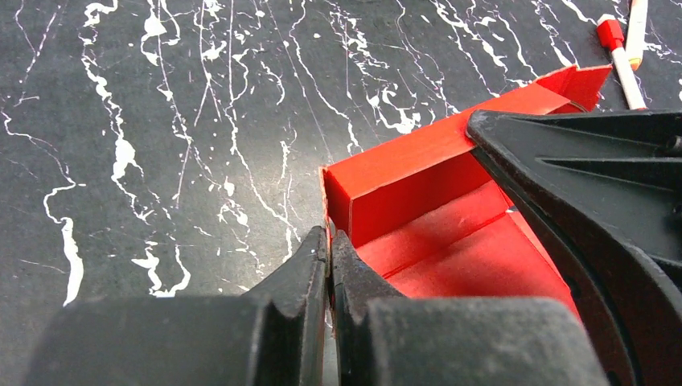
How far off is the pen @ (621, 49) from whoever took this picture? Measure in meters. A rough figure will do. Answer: 0.32
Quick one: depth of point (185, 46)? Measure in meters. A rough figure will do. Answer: 0.25
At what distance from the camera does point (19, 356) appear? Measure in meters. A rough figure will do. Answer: 0.17
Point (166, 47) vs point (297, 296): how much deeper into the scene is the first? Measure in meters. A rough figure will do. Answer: 0.17
